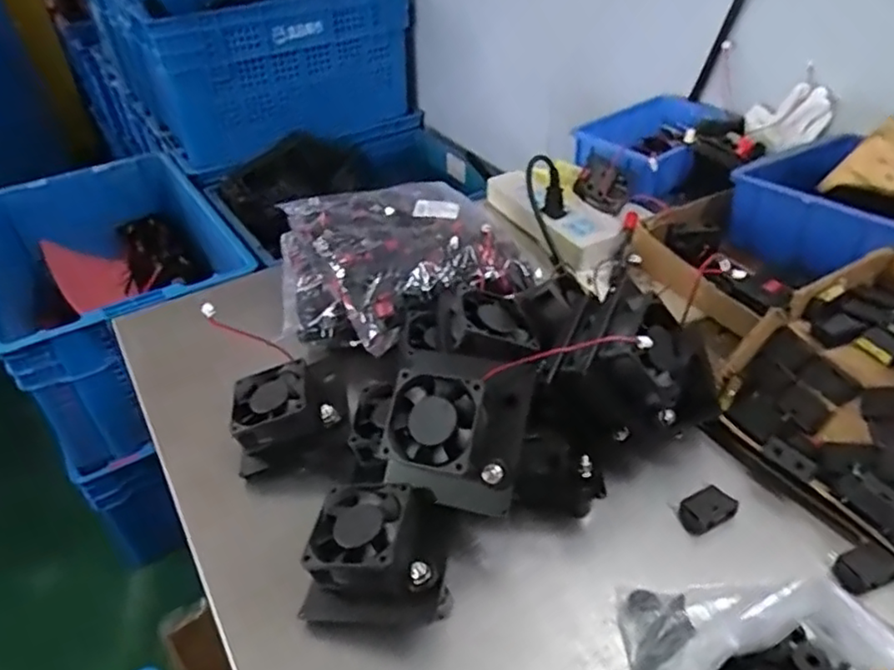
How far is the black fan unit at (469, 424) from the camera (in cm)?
41.9
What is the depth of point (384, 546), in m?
0.38
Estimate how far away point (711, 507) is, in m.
0.43
